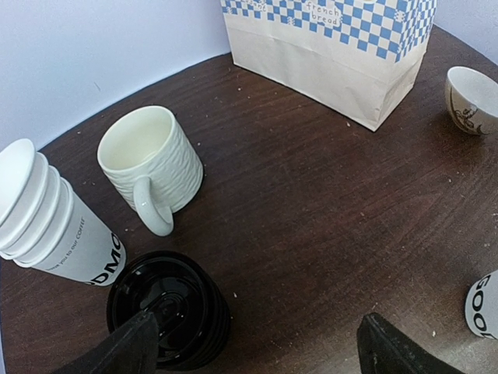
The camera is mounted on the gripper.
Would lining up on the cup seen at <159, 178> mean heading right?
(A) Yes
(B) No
(B) No
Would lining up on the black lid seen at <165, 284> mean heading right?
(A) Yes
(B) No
(B) No
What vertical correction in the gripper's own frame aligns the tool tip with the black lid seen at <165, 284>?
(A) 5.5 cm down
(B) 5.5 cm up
(A) 5.5 cm down
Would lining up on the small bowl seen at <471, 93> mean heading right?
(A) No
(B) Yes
(B) Yes
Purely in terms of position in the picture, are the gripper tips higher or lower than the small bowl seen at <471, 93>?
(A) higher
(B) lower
(B) lower
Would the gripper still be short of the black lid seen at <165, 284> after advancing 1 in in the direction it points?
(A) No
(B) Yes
(B) Yes
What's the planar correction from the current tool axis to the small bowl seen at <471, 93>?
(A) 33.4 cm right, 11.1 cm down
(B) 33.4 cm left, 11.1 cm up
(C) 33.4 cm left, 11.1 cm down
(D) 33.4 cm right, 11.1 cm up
(D) 33.4 cm right, 11.1 cm up
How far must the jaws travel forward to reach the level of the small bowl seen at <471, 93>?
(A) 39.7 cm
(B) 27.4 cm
(B) 27.4 cm
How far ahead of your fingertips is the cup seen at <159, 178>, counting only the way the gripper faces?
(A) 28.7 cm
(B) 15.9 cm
(B) 15.9 cm
